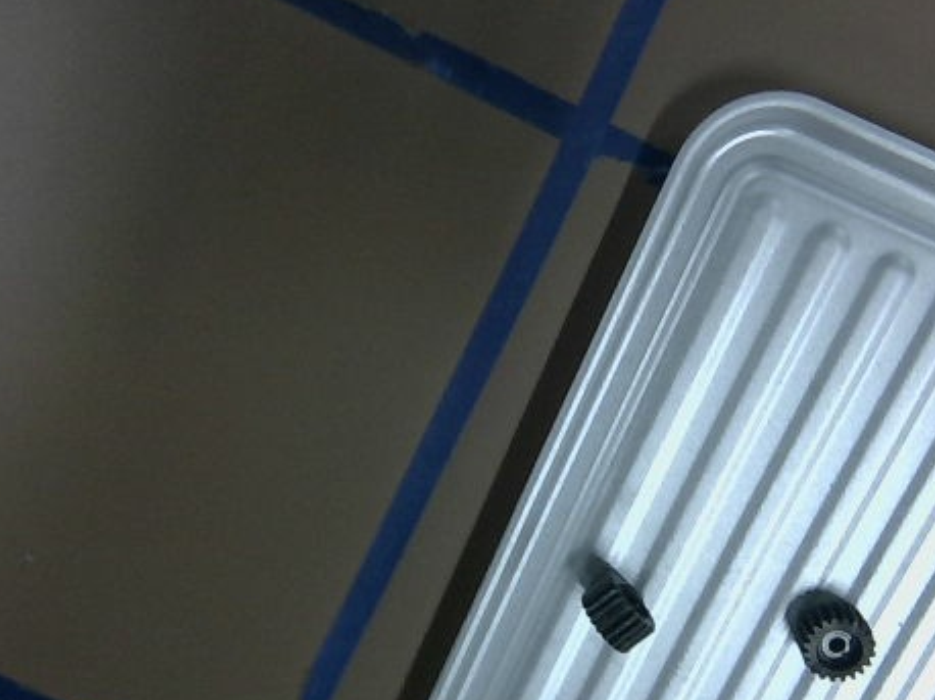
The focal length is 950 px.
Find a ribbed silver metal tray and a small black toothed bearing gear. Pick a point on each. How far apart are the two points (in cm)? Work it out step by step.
Ribbed silver metal tray: pixel (878, 380), depth ≈ 27.4 cm
Small black toothed bearing gear: pixel (833, 637), depth ≈ 28.7 cm
Offset in the image plane ≈ 7.8 cm
Depth offset = 28.7 - 27.4 = 1.3 cm
Distance = √(offset in the image plane² + depth offset²) = √(7.8² + 1.3²) = 7.9 cm
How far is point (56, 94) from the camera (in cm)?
26.7
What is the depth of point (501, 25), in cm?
25.8
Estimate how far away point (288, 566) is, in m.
0.297
